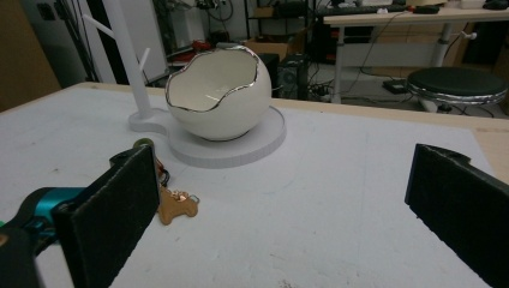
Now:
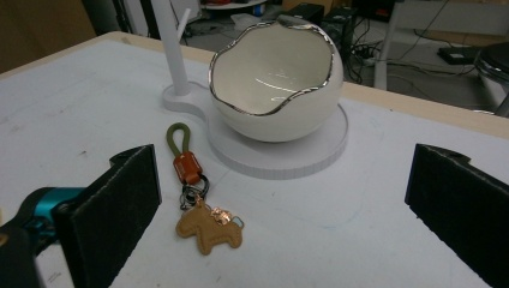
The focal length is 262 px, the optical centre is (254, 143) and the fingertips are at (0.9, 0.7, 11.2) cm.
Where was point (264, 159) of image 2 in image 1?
[216, 152]
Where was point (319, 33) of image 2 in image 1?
[247, 51]
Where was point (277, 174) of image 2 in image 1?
[227, 162]
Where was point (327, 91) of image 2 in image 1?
[254, 89]
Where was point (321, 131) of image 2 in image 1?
[261, 127]
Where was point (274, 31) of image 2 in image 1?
[215, 55]
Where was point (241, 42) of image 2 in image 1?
[191, 66]
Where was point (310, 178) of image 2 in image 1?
[254, 163]
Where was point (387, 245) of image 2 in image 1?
[315, 198]
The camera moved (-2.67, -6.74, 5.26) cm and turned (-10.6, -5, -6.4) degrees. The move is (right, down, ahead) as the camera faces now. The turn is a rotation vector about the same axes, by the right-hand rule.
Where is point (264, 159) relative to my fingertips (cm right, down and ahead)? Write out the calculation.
Match in image 1: (216, 152)
Lens distortion: small
Corrected for the turn = (216, 152) rotated by (10.6, 5, 6.4) degrees = (241, 100)
Shift in y = 100 − 159 = -59 px
Pixels from centre = 100 − 143 = -43 px
Depth = (focal length × move down − pixels from centre × move ahead) ÷ shift = (262 × (-6.74) − (-43) × 5.26) ÷ (-59) = (-1765.88 − (-226.18)) ÷ (-59) = -1539.7 ÷ (-59) = 26.1 cm
Right of the camera = (x − centre x) × depth ÷ focal length = (264 − 254) × 26.1 ÷ 262 = 1.0 cm
Down from the camera = (y − centre y) × depth ÷ focal length = (159 − 143) × 26.1 ÷ 262 = 1.6 cm
From the fingertips = (right, down, depth) − fingertips = (1.0, 1.6, 26.1) − (0.9, 0.7, 11.2) = (0.1, 0.9, 14.9) cm
If I closed now, would that point be between the fingertips? no
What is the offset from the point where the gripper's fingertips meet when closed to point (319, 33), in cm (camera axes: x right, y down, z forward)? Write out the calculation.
Match in image 1: (247, 51)
Lens distortion: small
Corrected for the turn = (247, 51) rotated by (10.6, 5, 6.4) degrees = (284, -7)
Shift in y = -7 − 33 = -40 px
Pixels from centre = -7 − 143 = -150 px
Depth = (focal length × move down − pixels from centre × move ahead) ÷ shift = (262 × (-6.74) − (-150) × 5.26) ÷ (-40) = (-1765.88 − (-789)) ÷ (-40) = -976.88 ÷ (-40) = 24.4 cm
Right of the camera ≈ 6.2 cm
Down from the camera ≈ -10.4 cm
From the fingertips = (right, down, depth) − fingertips = (6.2, -10.4, 24.4) − (0.9, 0.7, 11.2) = (5.3, -11.1, 13.2) cm
If I closed now, would that point be between the fingertips? no
